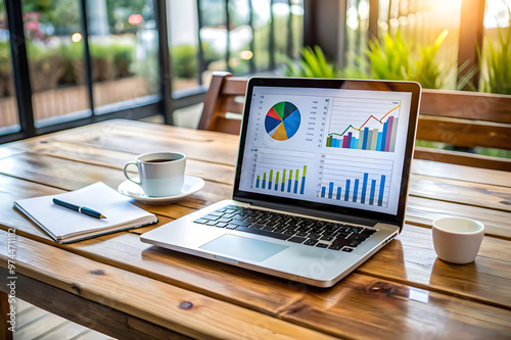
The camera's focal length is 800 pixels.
Physically, the white saucer is about 13.4 cm in length.
The length of the spiral notebook is about 20.8 cm.
The real-world width of the silver laptop is close to 28.4 cm.
From the image, the width of the white ceramic mug at 159,173 is estimated at 9.5 cm.
